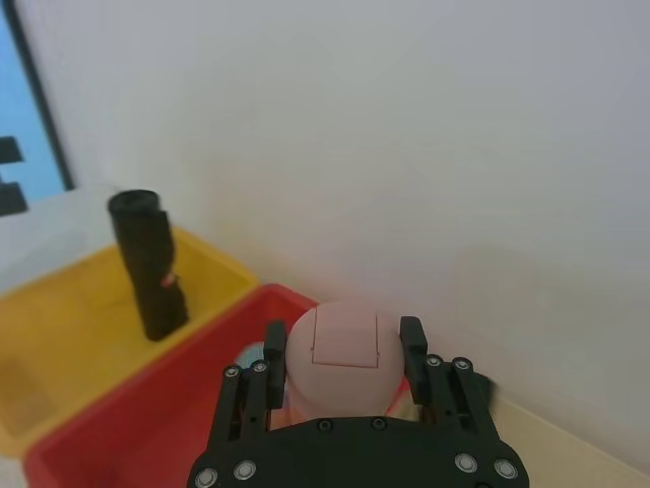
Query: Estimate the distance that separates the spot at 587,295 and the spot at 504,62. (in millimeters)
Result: The distance from the spot at 587,295 to the spot at 504,62 is 163 mm.
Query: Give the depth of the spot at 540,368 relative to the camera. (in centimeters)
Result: Measured from the camera, the spot at 540,368 is 31.7 cm away.
